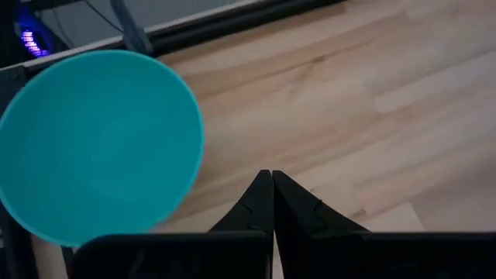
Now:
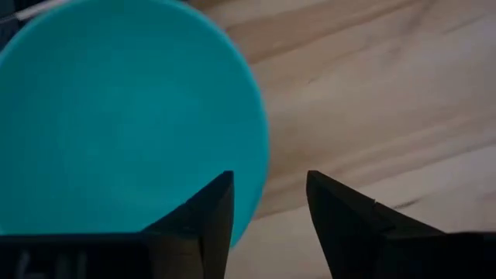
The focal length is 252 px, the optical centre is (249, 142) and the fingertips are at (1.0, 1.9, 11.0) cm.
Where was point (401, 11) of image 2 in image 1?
[295, 69]
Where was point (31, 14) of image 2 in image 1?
[40, 67]
